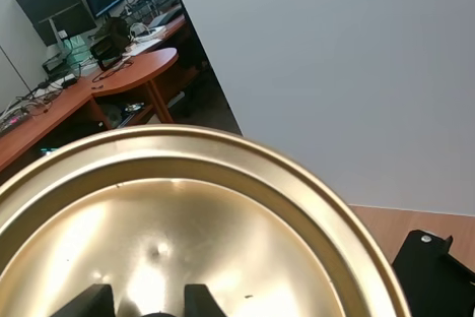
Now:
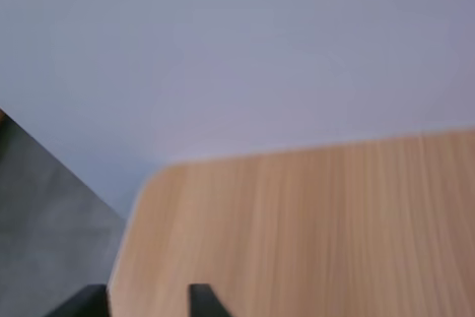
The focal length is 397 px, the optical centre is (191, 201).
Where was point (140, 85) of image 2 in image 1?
[346, 150]
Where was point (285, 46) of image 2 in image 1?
[449, 146]
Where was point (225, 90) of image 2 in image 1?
[401, 164]
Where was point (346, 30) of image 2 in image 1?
out of view
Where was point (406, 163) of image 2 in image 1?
out of view
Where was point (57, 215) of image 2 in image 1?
hidden
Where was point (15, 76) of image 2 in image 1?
[270, 129]
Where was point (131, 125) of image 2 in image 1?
[328, 172]
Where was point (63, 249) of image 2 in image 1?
hidden
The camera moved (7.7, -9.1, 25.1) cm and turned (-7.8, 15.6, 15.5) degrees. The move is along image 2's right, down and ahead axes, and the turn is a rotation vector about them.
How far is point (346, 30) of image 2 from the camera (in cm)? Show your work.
Match in image 1: out of view, so can't triangulate
Estimated depth ≈ 28.7 cm
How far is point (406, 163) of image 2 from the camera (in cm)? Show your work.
Match in image 1: out of view, so can't triangulate
Estimated depth ≈ 34.3 cm
